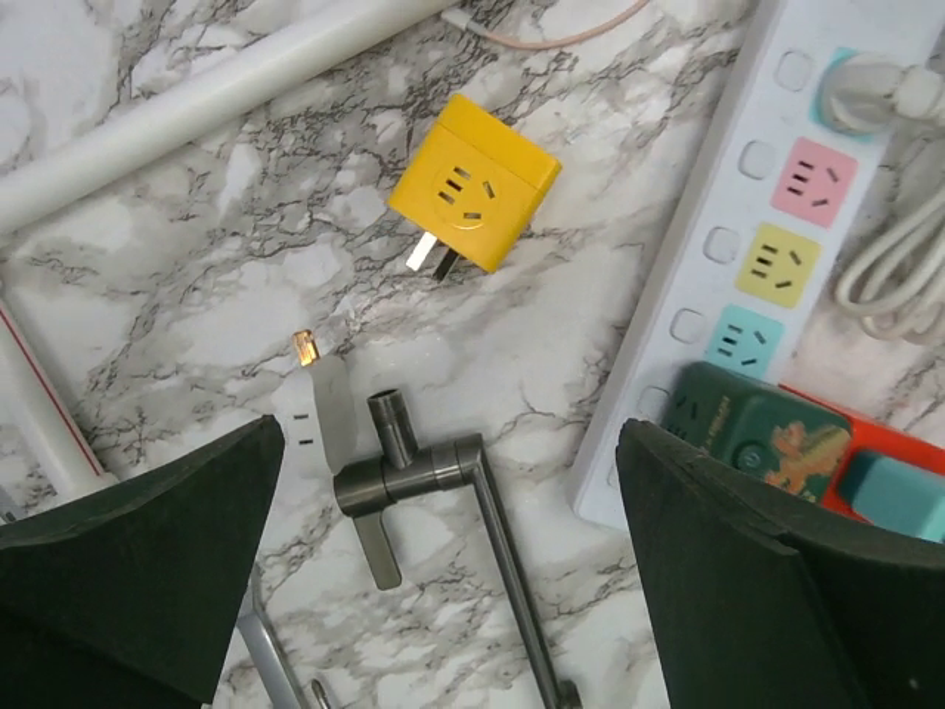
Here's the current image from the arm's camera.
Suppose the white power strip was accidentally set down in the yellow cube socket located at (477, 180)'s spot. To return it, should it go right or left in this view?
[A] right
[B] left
[A]
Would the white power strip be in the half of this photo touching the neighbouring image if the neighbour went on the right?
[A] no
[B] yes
[B]
